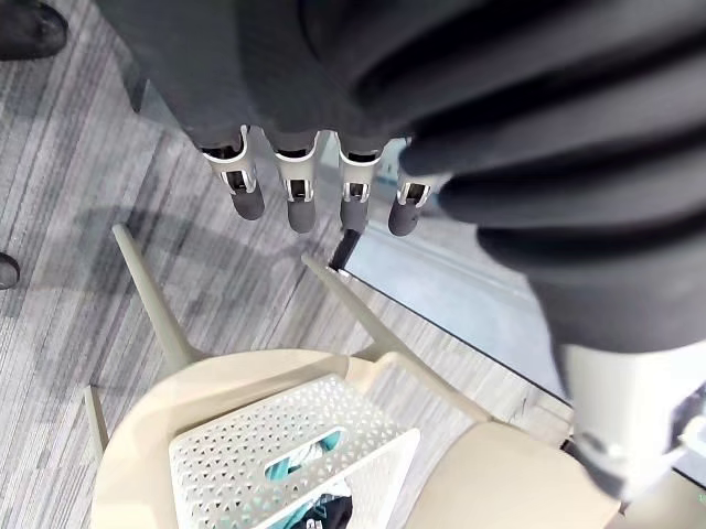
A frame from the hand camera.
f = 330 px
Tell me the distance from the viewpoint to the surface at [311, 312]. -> Roughly 89.4 cm.
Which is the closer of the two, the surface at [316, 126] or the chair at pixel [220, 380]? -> The surface at [316, 126].
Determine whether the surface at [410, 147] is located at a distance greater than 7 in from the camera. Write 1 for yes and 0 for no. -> 0
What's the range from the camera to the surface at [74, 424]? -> Roughly 66.2 cm.
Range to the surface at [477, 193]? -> Roughly 9.2 cm.
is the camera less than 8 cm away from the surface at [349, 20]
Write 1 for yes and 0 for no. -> 1
